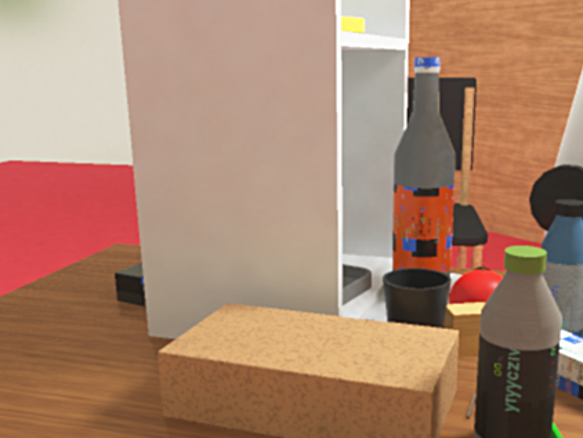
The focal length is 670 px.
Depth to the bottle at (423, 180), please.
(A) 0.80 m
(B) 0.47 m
(A) 0.80 m
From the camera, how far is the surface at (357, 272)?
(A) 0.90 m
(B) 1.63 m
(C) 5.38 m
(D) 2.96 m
(A) 0.90 m
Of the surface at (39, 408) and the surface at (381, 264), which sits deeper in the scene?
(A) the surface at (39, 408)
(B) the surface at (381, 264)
(B) the surface at (381, 264)
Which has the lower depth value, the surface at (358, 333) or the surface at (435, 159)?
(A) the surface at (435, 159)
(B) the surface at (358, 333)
(B) the surface at (358, 333)
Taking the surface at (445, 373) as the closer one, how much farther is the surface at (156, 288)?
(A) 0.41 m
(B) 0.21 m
(B) 0.21 m
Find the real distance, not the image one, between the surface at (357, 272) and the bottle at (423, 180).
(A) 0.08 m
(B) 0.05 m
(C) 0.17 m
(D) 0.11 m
(C) 0.17 m
